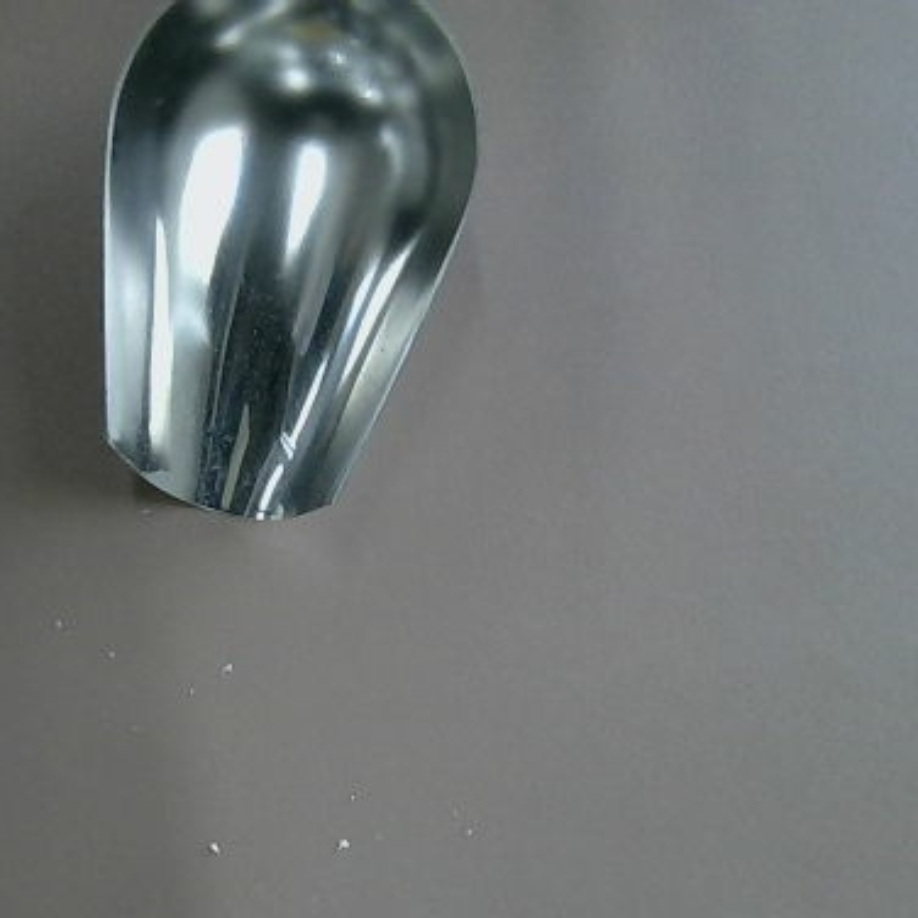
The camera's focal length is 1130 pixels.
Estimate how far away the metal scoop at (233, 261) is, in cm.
30.1
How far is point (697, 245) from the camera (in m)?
0.33
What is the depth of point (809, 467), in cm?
33.2
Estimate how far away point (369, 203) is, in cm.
30.5
